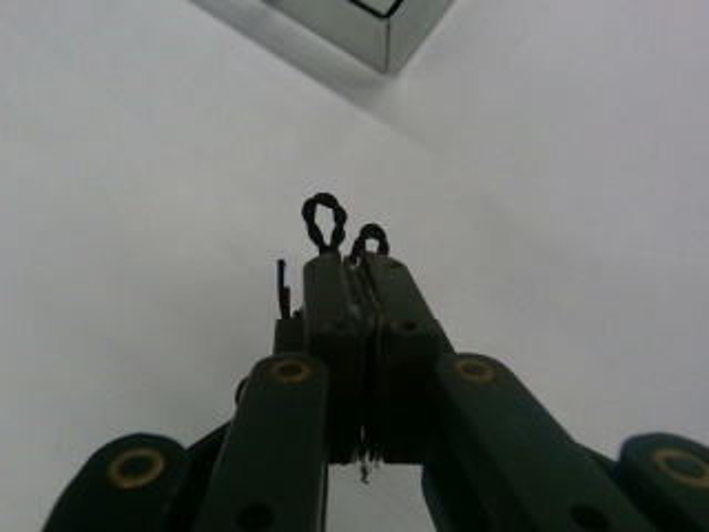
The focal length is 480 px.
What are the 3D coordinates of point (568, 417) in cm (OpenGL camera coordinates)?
(7.1, -5.1, -16.9)

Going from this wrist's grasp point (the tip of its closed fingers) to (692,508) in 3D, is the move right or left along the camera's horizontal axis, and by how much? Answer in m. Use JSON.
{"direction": "right", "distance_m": 0.036}

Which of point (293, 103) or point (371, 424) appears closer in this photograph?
point (371, 424)

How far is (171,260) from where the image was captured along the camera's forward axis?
18.3 cm

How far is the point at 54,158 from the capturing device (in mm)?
192

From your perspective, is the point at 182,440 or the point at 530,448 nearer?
the point at 530,448

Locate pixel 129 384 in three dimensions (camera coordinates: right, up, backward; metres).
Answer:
(-0.087, -0.046, -0.178)

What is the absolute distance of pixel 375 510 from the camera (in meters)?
0.168

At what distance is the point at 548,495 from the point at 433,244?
13.2 centimetres

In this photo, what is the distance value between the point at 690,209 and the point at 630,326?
0.046 m

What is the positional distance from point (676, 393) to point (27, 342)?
0.239 metres

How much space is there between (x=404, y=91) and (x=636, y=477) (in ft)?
0.519

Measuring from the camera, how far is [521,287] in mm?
175

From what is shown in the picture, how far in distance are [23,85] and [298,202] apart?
5.35 inches

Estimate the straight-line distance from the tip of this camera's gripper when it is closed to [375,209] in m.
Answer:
0.075

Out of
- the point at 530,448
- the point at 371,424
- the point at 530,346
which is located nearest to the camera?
the point at 530,448

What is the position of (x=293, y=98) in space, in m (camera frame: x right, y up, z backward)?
(-0.024, 0.066, -0.189)

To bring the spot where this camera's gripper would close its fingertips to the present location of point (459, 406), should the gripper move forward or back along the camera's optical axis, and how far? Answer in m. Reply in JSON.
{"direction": "back", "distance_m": 0.047}

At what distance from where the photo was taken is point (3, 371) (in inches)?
7.17

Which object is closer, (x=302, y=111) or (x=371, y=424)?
(x=371, y=424)

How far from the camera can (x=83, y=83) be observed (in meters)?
0.196

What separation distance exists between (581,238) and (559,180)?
0.022 metres

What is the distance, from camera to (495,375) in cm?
7.3

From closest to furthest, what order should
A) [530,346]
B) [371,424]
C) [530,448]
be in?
[530,448]
[371,424]
[530,346]

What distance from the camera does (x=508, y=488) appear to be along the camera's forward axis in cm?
5.2

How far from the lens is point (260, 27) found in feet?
0.637

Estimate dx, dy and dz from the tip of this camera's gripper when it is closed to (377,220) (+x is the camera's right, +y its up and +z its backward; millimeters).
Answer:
(10, 23, -68)
